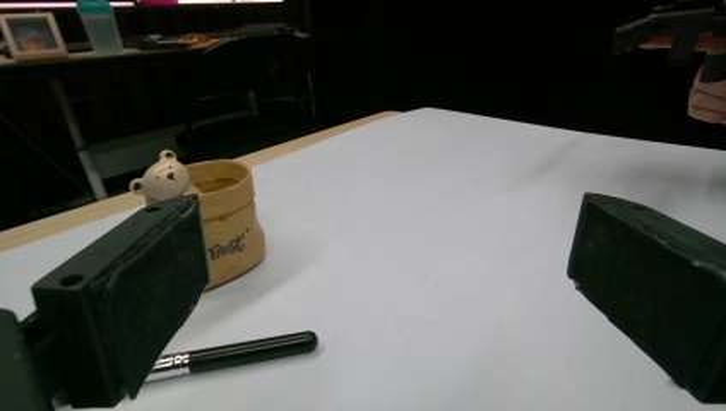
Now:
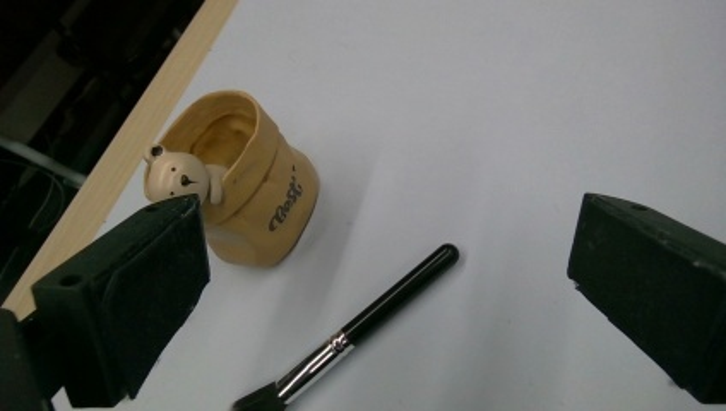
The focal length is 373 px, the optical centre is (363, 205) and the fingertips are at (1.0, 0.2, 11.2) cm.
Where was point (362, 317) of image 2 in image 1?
[213, 350]
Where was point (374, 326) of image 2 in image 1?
[216, 363]
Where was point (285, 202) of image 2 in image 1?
[224, 246]
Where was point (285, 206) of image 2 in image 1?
[222, 248]
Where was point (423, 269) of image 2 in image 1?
[282, 339]
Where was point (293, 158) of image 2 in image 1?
[252, 224]
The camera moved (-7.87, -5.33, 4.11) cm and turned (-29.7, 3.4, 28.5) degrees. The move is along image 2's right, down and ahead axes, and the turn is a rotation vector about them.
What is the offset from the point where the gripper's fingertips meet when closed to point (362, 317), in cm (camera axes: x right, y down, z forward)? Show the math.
Same point in image 1: (213, 350)
Lens distortion: small
With the camera's turn undone = (213, 350) rotated by (29.7, -3.4, -28.5) degrees = (239, 212)
Parallax in x = 239 − 362 = -123 px
Pixels from centre = 239 − 363 = -124 px
Depth = (focal length × move right − pixels from centre × move ahead) ÷ parallax = (373 × (-7.87) − (-124) × 4.11) ÷ (-123) = (-2935.51 − (-509.64)) ÷ (-123) = -2425.87 ÷ (-123) = 19.7 cm
Right of the camera = (x − centre x) × depth ÷ focal length = (362 − 363) × 19.7 ÷ 373 = -0.1 cm
Down from the camera = (y − centre y) × depth ÷ focal length = (317 − 205) × 19.7 ÷ 373 = 5.9 cm
From the fingertips = (right, down, depth) − fingertips = (-0.1, 5.9, 19.7) − (1.0, 0.2, 11.2) = (-1.1, 5.7, 8.5) cm
Would the fingertips close on that exact spot? no
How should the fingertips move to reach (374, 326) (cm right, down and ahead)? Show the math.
Same point in image 1: (216, 363)
Lens distortion: small
With the camera's turn undone = (216, 363) rotated by (29.7, -3.4, -28.5) degrees = (249, 220)
Parallax in x = 249 − 374 = -125 px
Pixels from centre = 249 − 363 = -114 px
Depth = (focal length × move right − pixels from centre × move ahead) ÷ parallax = (373 × (-7.87) − (-114) × 4.11) ÷ (-125) = (-2935.51 − (-468.54)) ÷ (-125) = -2466.97 ÷ (-125) = 19.7 cm
Right of the camera = (x − centre x) × depth ÷ focal length = (374 − 363) × 19.7 ÷ 373 = 0.6 cm
Down from the camera = (y − centre y) × depth ÷ focal length = (326 − 205) × 19.7 ÷ 373 = 6.4 cm
From the fingertips = (right, down, depth) − fingertips = (0.6, 6.4, 19.7) − (1.0, 0.2, 11.2) = (-0.4, 6.2, 8.5) cm
Would the fingertips close on that exact spot? no
